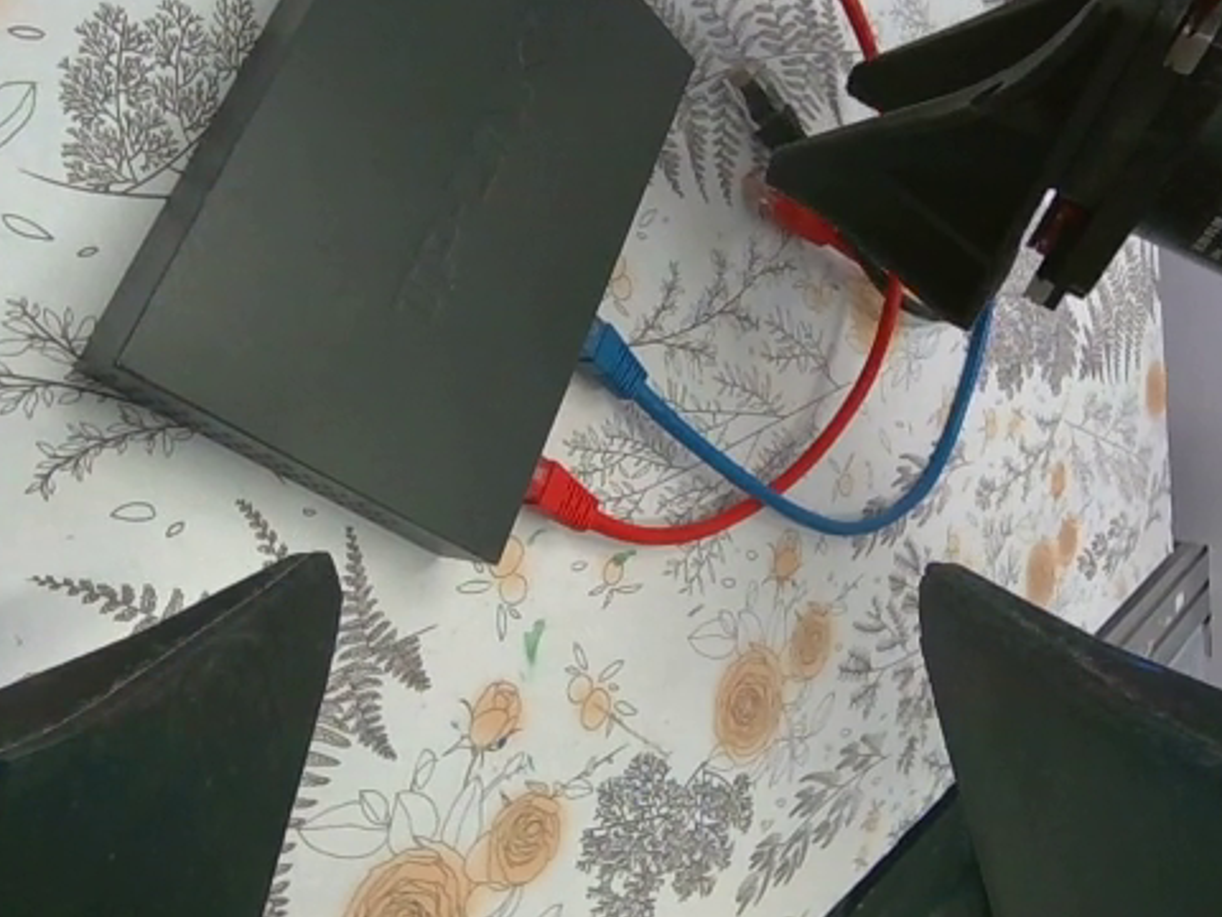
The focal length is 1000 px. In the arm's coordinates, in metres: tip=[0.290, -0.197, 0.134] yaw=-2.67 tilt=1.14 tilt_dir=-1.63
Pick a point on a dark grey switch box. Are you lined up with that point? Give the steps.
Dark grey switch box: at (357, 299)
Where the gripper would land if lowered vertically: (259, 548)
Gap right in the image ~ 0.008 m
Gap up in the image ~ 0.055 m
Image right, in the arm's axes = (cos(yaw), sin(yaw)) = (cos(-2.67), sin(-2.67)) = (-0.891, -0.454)
Image up, in the arm's axes = (-sin(yaw), cos(yaw)) = (0.454, -0.891)
Move = gap right * image right + gap up * image up = 0.008 * (-0.891, -0.454) + 0.055 * (0.454, -0.891) = (0.018, -0.053) m
New position = tip + move = (0.290, -0.197) + (0.018, -0.053) = (0.308, -0.250) m
Distance to move = sqrt(0.018**2 + (-0.053)**2) = 0.056 m
Lined up (within 0.02 m)? 0.056 >= 0.02, so no
